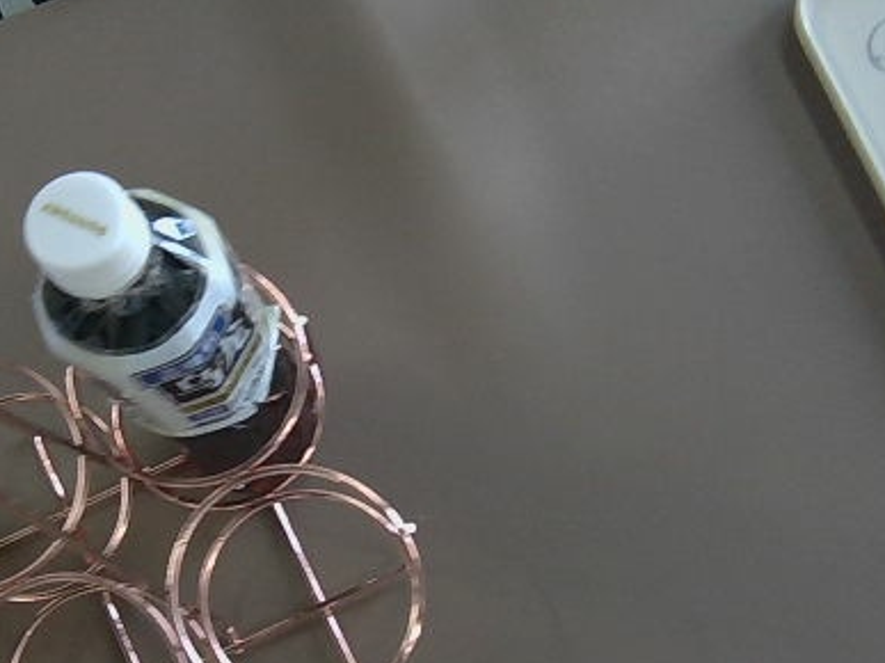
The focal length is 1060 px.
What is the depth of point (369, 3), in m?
0.520
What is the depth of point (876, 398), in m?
0.461
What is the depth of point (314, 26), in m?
0.521
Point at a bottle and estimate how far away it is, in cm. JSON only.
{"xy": [147, 305], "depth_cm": 30.4}
